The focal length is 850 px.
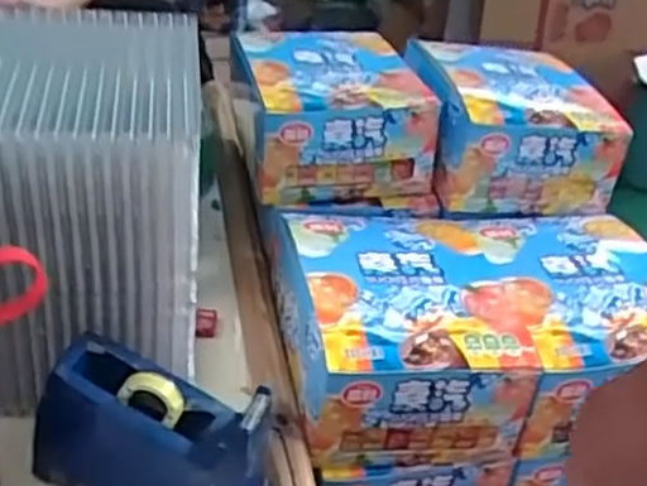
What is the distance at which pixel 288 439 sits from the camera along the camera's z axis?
1.853 ft

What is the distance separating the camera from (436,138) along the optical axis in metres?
0.72

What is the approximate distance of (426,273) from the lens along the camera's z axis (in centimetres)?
63.5

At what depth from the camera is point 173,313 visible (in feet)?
1.73

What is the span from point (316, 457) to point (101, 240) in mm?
208

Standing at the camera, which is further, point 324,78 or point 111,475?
point 324,78

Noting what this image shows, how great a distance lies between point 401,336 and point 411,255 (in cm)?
9.6

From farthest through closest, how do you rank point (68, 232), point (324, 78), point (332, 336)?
point (324, 78)
point (332, 336)
point (68, 232)

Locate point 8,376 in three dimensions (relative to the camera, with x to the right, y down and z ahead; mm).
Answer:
(-203, 86, 554)

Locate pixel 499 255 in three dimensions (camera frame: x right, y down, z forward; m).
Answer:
(0.140, 0.010, 0.673)

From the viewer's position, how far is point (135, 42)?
0.57 m

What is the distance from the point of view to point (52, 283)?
0.51m

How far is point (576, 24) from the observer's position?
2136 millimetres

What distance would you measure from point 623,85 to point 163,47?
1894 mm

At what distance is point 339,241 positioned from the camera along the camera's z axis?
0.65 m

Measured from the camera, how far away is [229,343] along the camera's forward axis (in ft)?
2.16

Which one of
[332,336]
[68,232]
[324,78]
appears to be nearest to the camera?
[68,232]

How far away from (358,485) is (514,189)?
0.965ft

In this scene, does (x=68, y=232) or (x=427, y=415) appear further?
(x=427, y=415)

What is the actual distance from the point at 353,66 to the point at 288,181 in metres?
0.13

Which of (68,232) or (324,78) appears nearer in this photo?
(68,232)

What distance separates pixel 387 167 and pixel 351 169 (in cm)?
3.2

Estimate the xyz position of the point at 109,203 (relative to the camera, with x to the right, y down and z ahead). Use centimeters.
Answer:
(-12.1, -2.2, 48.4)
